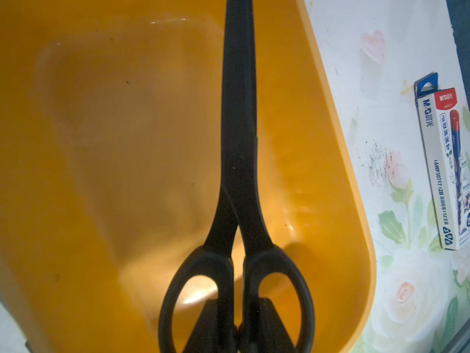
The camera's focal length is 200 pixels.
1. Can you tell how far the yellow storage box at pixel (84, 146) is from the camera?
4.9 inches
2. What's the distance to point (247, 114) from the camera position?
3.2 inches
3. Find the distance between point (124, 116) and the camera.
5.2 inches
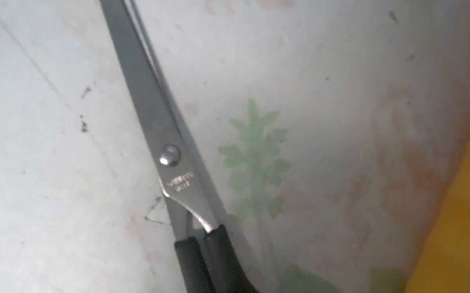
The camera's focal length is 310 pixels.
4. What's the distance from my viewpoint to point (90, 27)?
3.6 inches
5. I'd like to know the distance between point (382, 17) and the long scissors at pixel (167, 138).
2.9 inches
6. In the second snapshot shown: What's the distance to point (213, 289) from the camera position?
3.8 inches
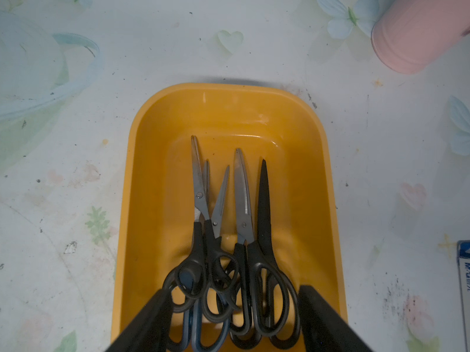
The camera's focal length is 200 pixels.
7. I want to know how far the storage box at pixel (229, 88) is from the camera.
7.2 inches
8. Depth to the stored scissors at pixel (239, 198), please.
8.4 inches
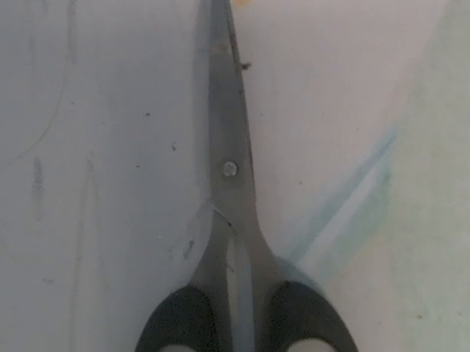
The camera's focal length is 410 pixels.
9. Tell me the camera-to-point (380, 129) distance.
3.7 inches
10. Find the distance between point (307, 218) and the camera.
3.9 inches
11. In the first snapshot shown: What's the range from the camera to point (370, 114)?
8.3 inches
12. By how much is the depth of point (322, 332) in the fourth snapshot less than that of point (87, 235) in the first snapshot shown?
0.9 inches
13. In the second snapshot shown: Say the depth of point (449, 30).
4.1 inches
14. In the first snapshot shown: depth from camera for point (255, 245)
3.4 inches
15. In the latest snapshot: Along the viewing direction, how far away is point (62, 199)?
4.1 inches
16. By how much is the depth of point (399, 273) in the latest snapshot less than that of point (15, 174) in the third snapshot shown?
4.0 inches
